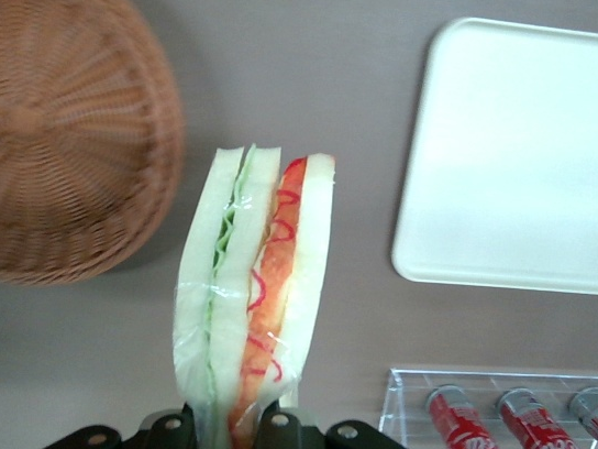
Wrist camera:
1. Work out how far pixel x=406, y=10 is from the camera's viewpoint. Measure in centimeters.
38.9 cm
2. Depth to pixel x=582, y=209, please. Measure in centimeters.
45.7 cm
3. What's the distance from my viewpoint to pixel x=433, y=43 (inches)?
15.6 in
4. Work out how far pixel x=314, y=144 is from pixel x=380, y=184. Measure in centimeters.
8.0 cm
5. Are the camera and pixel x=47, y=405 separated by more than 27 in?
No
